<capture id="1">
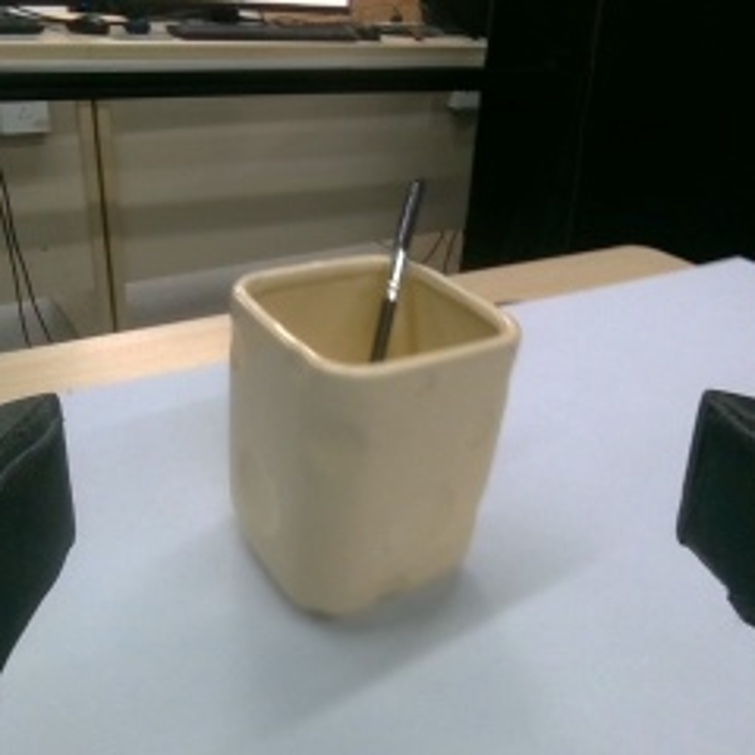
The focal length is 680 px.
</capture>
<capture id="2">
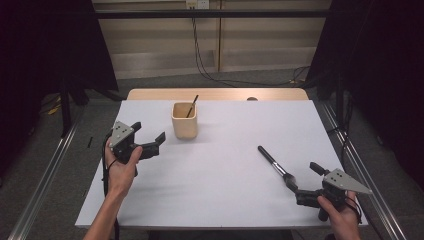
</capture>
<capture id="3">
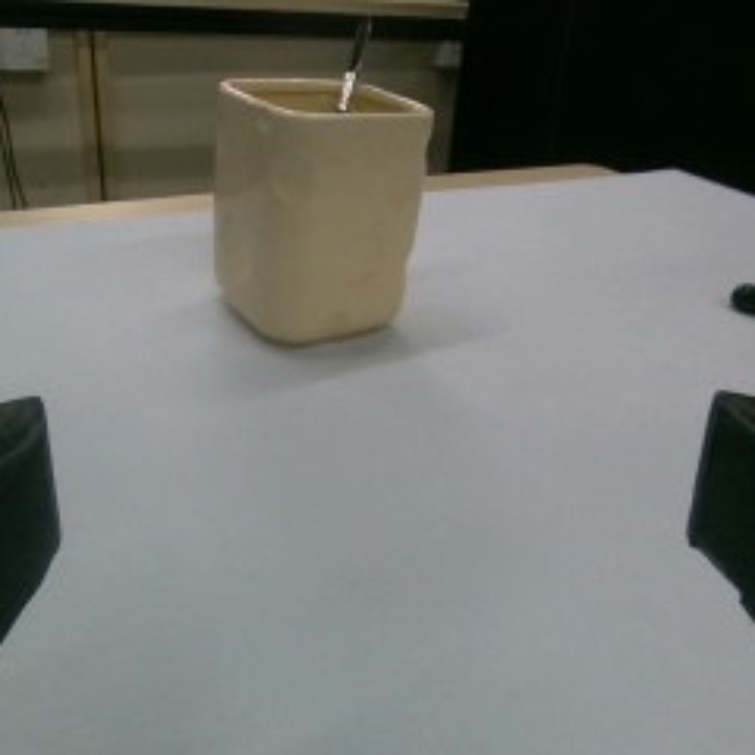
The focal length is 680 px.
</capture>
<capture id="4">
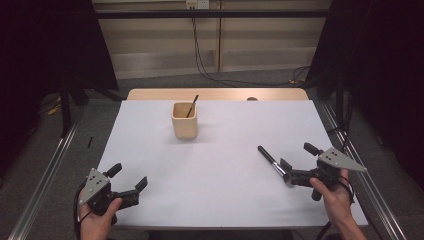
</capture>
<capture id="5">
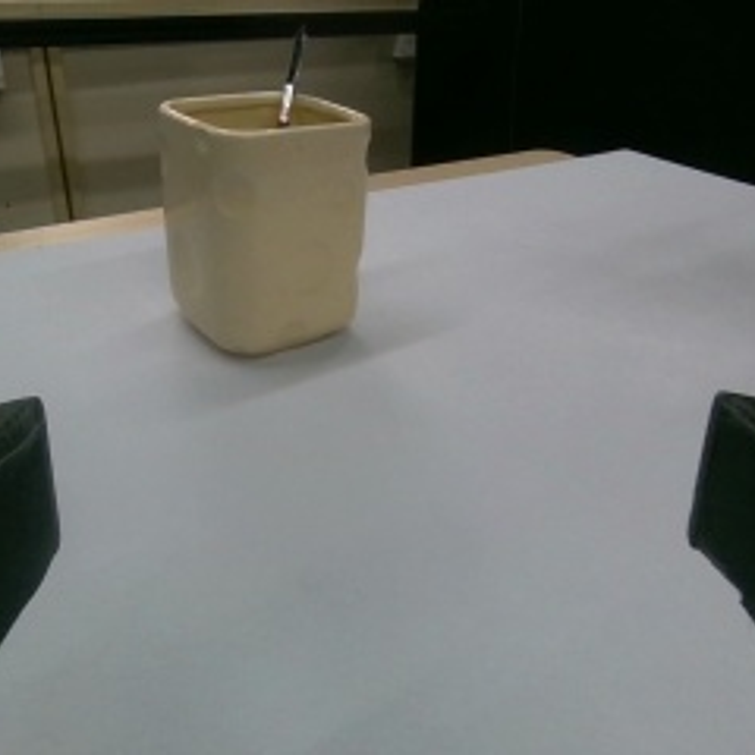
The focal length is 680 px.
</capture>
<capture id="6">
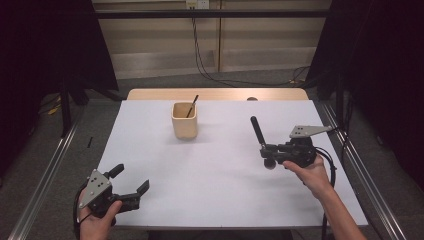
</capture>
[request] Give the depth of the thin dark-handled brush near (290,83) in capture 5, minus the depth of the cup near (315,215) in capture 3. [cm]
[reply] 5.7
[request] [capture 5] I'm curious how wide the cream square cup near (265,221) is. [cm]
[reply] 9.6
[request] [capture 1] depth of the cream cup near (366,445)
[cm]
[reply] 20.5
